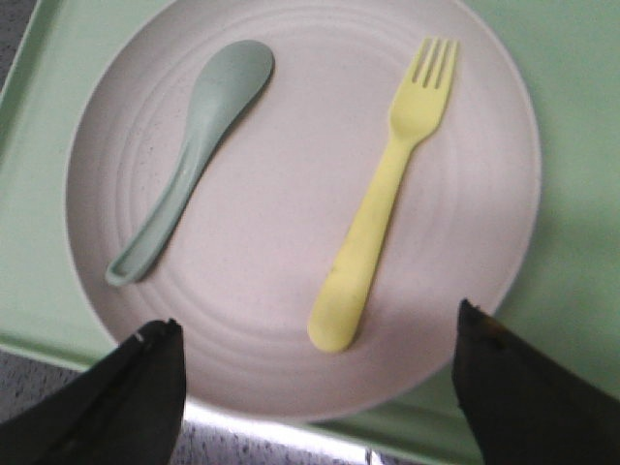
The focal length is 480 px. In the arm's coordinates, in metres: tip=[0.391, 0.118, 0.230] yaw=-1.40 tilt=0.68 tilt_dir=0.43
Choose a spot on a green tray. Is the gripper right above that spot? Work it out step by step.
Green tray: at (560, 304)
Going straight down, the gripper lands at: (363, 357)
Offset right in the image ≈ 0.086 m
Offset up in the image ≈ 0.021 m
Image right, in the arm's axes = (cos(yaw), sin(yaw)) = (cos(-1.40), sin(-1.40)) = (0.170, -0.985)
Image up, in the arm's axes = (-sin(yaw), cos(yaw)) = (0.985, 0.170)
Move = offset right × image right + offset up × image up = 0.086 × (0.170, -0.985) + 0.021 × (0.985, 0.170) = (0.035, -0.081) m
New position = tip + move = (0.391, 0.118) + (0.035, -0.081) = (0.426, 0.037) m
Length of the move = √(0.035² + (-0.081)²) = 0.088 m
Lined up (within 0.02 m)? 0.088 ≥ 0.02, so no
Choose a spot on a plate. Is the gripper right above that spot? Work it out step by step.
Plate: at (242, 268)
Going straight down, the gripper lands at: (363, 357)
Offset right in the image ≈ -0.060 m
Offset up in the image ≈ 0.044 m
Image right, in the arm's axes = (cos(yaw), sin(yaw)) = (cos(-1.40), sin(-1.40)) = (0.170, -0.985)
Image up, in the arm's axes = (-sin(yaw), cos(yaw)) = (0.985, 0.170)
Move = offset right × image right + offset up × image up = -0.060 × (0.170, -0.985) + 0.044 × (0.985, 0.170) = (0.033, 0.067) m
New position = tip + move = (0.391, 0.118) + (0.033, 0.067) = (0.424, 0.185) m
Length of the move = √(0.033² + 0.067²) = 0.075 m
Lined up (within 0.02 m)? 0.075 ≥ 0.02, so no
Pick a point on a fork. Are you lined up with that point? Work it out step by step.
Fork: at (418, 106)
Going straight down, the gripper lands at: (363, 357)
Offset right in the image ≈ 0.033 m
Offset up in the image ≈ 0.122 m
Image right, in the arm's axes = (cos(yaw), sin(yaw)) = (cos(-1.40), sin(-1.40)) = (0.170, -0.985)
Image up, in the arm's axes = (-sin(yaw), cos(yaw)) = (0.985, 0.170)
Move = offset right × image right + offset up × image up = 0.033 × (0.170, -0.985) + 0.122 × (0.985, 0.170) = (0.126, -0.012) m
New position = tip + move = (0.391, 0.118) + (0.126, -0.012) = (0.517, 0.106) m
Length of the move = √(0.126² + (-0.012)²) = 0.127 m
Lined up (within 0.02 m)? 0.127 ≥ 0.02, so no
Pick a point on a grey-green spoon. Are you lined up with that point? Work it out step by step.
Grey-green spoon: at (229, 82)
Going straight down, the gripper lands at: (363, 357)
Offset right in the image ≈ -0.064 m
Offset up in the image ≈ 0.142 m
Image right, in the arm's axes = (cos(yaw), sin(yaw)) = (cos(-1.40), sin(-1.40)) = (0.170, -0.985)
Image up, in the arm's axes = (-sin(yaw), cos(yaw)) = (0.985, 0.170)
Move = offset right × image right + offset up × image up = -0.064 × (0.170, -0.985) + 0.142 × (0.985, 0.170) = (0.129, 0.087) m
New position = tip + move = (0.391, 0.118) + (0.129, 0.087) = (0.520, 0.205) m
Length of the move = √(0.129² + 0.087²) = 0.156 m
Lined up (within 0.02 m)? 0.156 ≥ 0.02, so no
